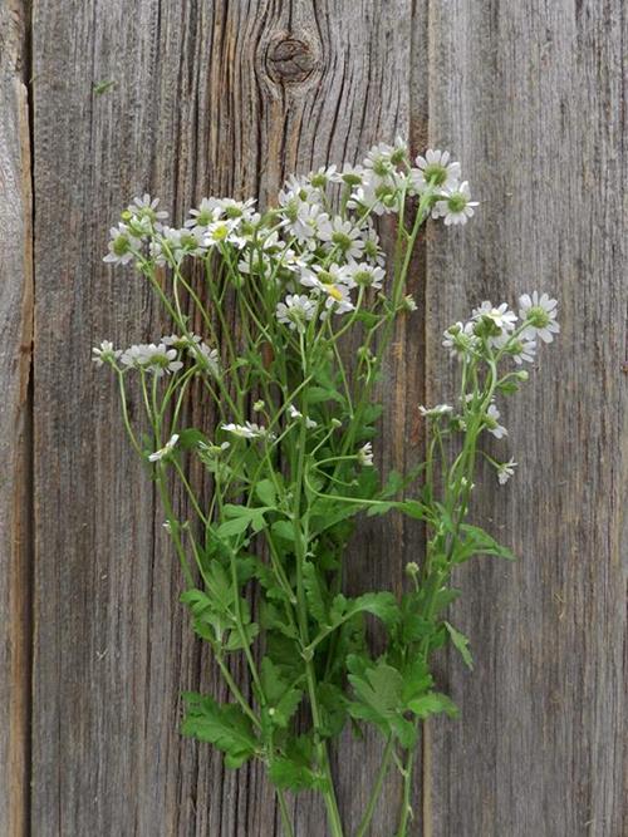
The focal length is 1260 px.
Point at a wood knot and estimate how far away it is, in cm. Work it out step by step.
Pixel: (290, 60)
Endpoints: (268, 49), (313, 72)
Size in the image = √((313 - 268)² + (72 - 49)²) = 51 px
Physical size ≈ 2.3 cm
Depth = focal length · physical size / size in the image = 1260 · 2.3 / 51 = 56.8 cm
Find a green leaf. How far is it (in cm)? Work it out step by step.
Pixel: (220, 727)
Endpoints: (184, 698), (253, 754)
Size in the image = √((253 - 184)² + (754 - 698)²) = 89 px
Physical size ≈ 3.7 cm
Depth = focal length · physical size / size in the image = 1260 · 3.7 / 89 = 52.4 cm
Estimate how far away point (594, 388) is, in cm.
56.3
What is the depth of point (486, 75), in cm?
56.4
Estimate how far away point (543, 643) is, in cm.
56.0
